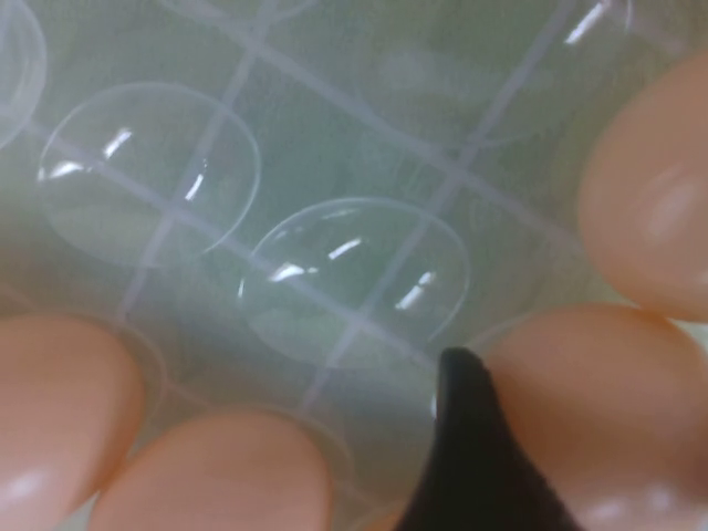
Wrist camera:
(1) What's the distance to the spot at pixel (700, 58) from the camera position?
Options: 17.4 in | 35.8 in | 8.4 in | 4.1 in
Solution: 4.1 in
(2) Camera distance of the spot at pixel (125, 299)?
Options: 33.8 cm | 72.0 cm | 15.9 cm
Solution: 15.9 cm
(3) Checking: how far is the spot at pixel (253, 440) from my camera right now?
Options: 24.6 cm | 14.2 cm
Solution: 14.2 cm
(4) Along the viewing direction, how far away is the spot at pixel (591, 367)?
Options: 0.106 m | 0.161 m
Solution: 0.106 m
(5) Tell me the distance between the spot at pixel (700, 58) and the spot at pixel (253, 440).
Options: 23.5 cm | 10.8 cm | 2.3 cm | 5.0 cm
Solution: 10.8 cm
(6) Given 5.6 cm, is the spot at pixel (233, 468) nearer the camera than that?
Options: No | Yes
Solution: No
